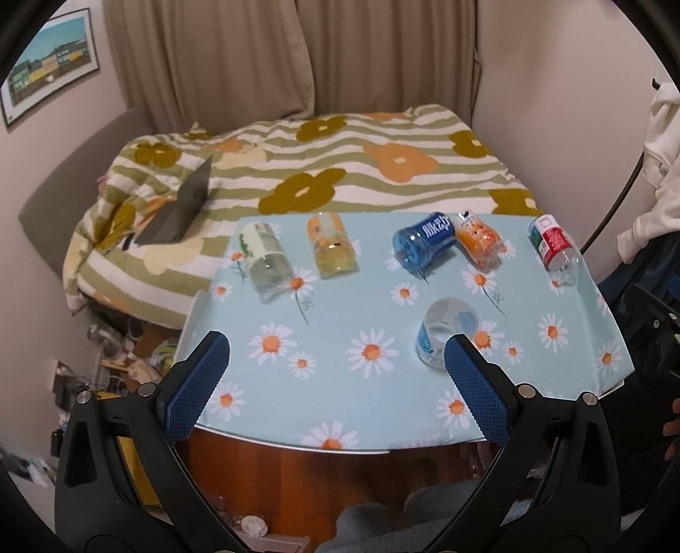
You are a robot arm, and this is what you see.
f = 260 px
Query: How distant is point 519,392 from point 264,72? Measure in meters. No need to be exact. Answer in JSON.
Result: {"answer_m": 1.60}
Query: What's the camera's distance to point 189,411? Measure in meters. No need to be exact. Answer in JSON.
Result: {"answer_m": 0.07}
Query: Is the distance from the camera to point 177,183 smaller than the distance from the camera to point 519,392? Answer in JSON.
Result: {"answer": false}
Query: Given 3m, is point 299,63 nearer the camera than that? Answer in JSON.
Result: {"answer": true}
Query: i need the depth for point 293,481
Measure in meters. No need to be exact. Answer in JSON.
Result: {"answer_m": 0.70}
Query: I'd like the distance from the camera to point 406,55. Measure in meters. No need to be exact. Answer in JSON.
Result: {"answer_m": 1.15}
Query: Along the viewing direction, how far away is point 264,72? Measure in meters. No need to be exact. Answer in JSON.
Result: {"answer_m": 1.14}
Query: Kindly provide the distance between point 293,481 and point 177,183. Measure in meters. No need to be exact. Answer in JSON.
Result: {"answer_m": 1.32}
